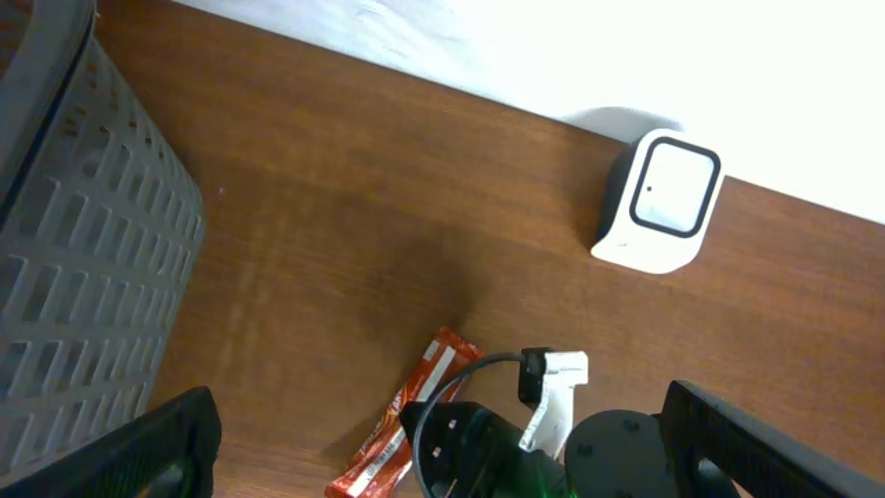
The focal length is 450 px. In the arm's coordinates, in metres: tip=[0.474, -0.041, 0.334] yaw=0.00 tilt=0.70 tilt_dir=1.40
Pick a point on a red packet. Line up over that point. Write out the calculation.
Red packet: at (379, 465)
Where the gripper would land: (389, 367)
Offset right in the picture ≈ -0.006 m
Offset up in the picture ≈ -0.087 m
Picture right, in the arm's axes = (cos(yaw), sin(yaw)) = (cos(0.00), sin(0.00)) = (1.000, 0.000)
Picture up, in the arm's axes = (-sin(yaw), cos(yaw)) = (0.000, 1.000)
Move = offset right × picture right + offset up × picture up = -0.006 × (1.000, 0.000) + (-0.087) × (0.000, 1.000) = (-0.006, -0.087) m
Target = tip + move = (0.474, -0.041) + (-0.006, -0.087) = (0.468, -0.128) m
Length of the move = √((-0.006)² + (-0.087)²) = 0.087 m
Lined up before the move (within 0.02 m)? 0.087 ≥ 0.02, so no
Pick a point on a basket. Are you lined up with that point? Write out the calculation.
Basket: at (103, 226)
Where the gripper would land: (389, 367)
Offset right in the picture ≈ -0.171 m
Offset up in the picture ≈ 0.081 m
Picture right, in the arm's axes = (cos(yaw), sin(yaw)) = (cos(0.00), sin(0.00)) = (1.000, 0.000)
Picture up, in the arm's axes = (-sin(yaw), cos(yaw)) = (0.000, 1.000)
Move = offset right × picture right + offset up × picture up = -0.171 × (1.000, 0.000) + 0.081 × (0.000, 1.000) = (-0.171, 0.081) m
Target = tip + move = (0.474, -0.041) + (-0.171, 0.081) = (0.303, 0.040) m
Length of the move = √((-0.171)² + 0.081²) = 0.189 m
Lined up (within 0.02 m)? 0.189 ≥ 0.02, so no
